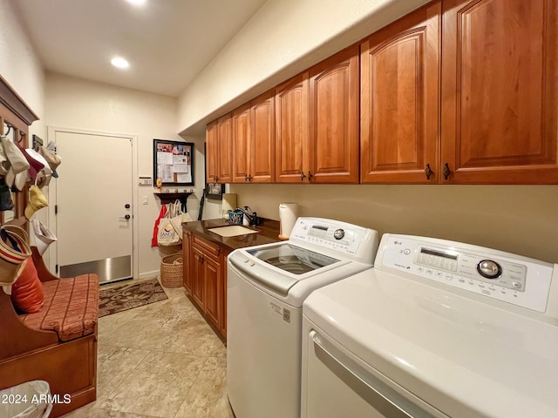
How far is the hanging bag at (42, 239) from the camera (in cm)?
206.2
